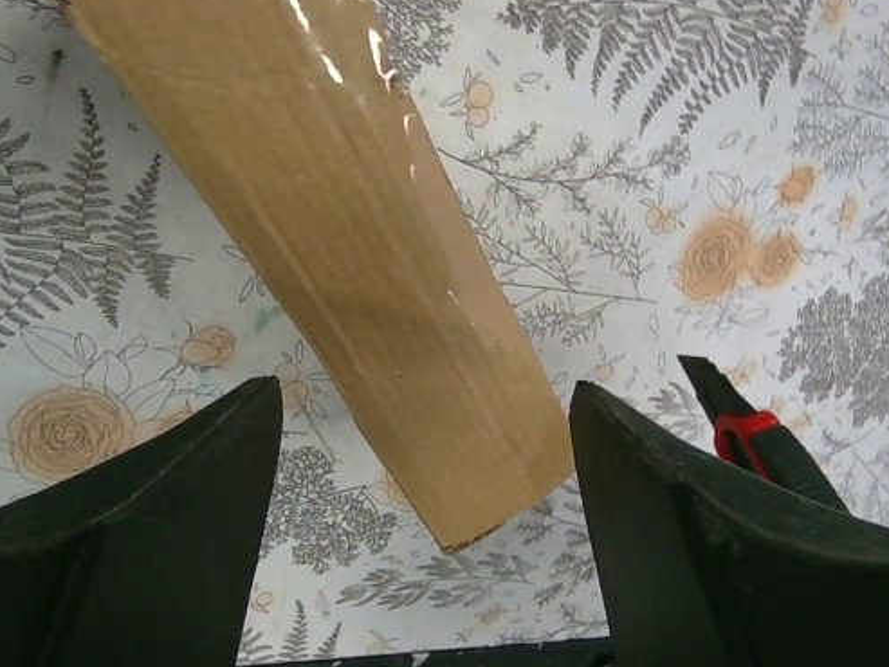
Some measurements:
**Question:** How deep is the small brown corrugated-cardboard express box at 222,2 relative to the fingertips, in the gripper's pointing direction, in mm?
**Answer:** I'd say 48 mm.

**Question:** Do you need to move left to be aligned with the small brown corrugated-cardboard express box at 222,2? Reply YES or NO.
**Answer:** YES

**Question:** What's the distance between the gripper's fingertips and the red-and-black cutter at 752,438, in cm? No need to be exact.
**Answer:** Looks like 12 cm.

